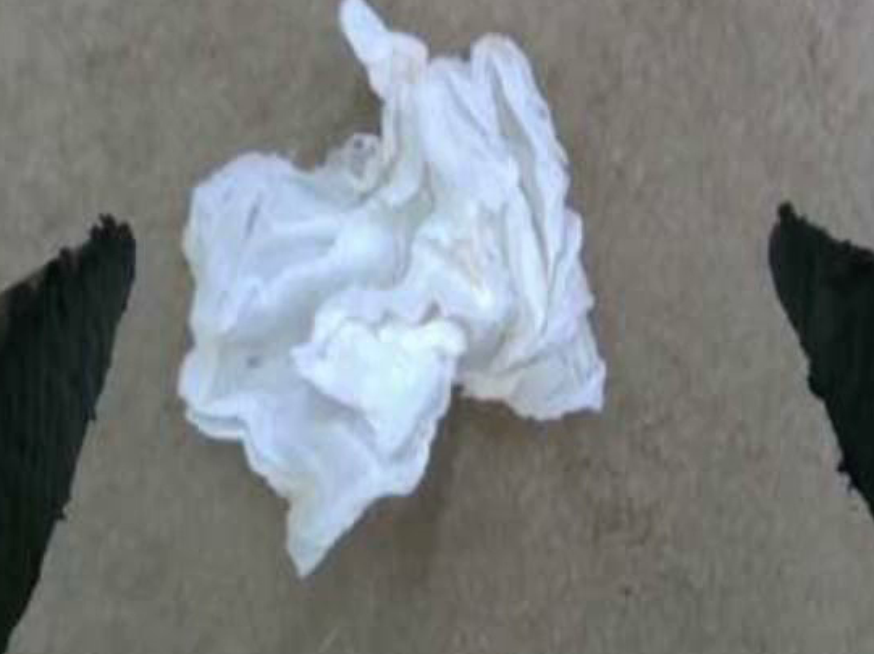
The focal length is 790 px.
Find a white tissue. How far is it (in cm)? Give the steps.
Location: (406, 270)
Endpoints: (182, 365), (562, 151)
Size in the image = sqrt((562 - 182)^2 + (365 - 151)^2) = 436 px
Real size ≈ 11.3 cm
Depth = focal length * real size / size in the image = 790 * 11.3 / 436 = 20.5 cm
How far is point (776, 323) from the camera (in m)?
0.216
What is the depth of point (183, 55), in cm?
24.7
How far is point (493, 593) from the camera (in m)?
0.201
